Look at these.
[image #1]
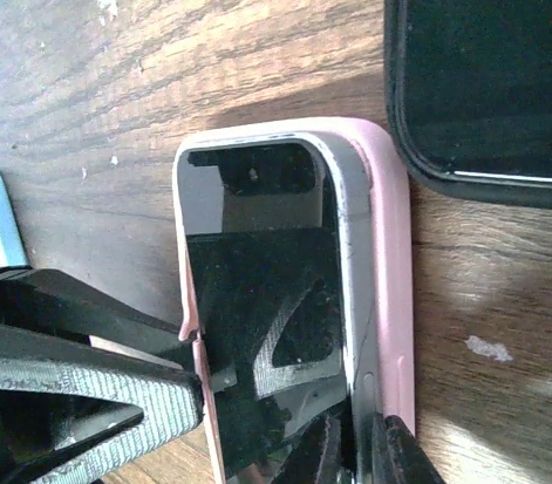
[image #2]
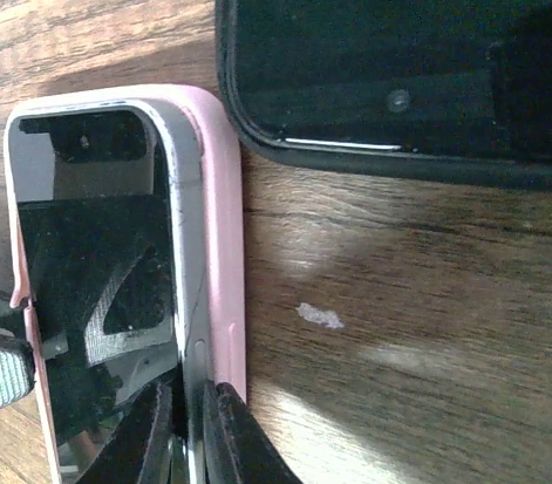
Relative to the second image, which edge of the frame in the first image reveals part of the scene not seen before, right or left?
Left.
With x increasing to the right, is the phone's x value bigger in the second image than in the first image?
No.
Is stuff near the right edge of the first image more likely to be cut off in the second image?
No.
